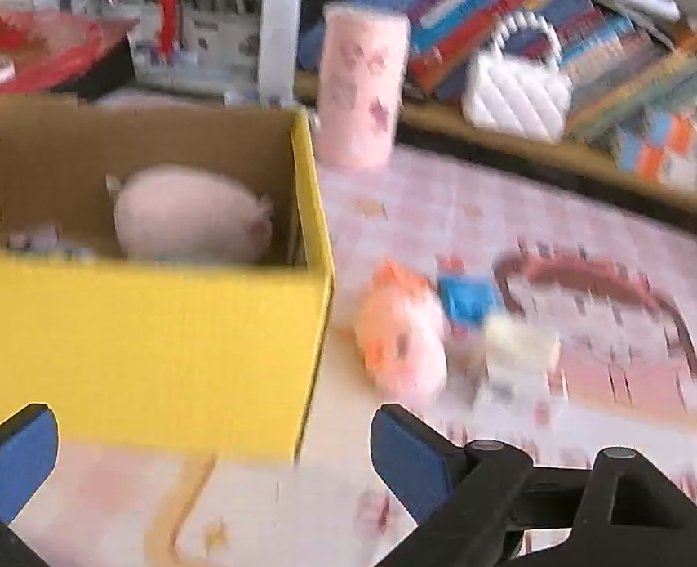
| more remote of the orange plush toy and the spot at pixel (145, 296) | orange plush toy |
| farther from viewpoint the small white toy at (519, 359) vs the spot at pixel (548, 513) | small white toy at (519, 359) |
| pink cylinder position in the image | (360, 86) |
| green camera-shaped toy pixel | not in view |
| the spot at pixel (284, 426) depth (cm) | 29.2 |
